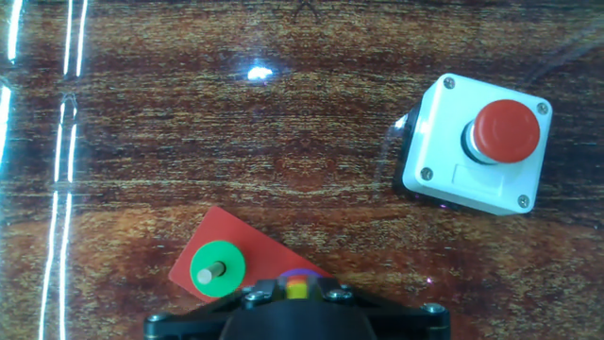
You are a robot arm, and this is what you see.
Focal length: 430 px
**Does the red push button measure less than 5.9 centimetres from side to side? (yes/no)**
Yes

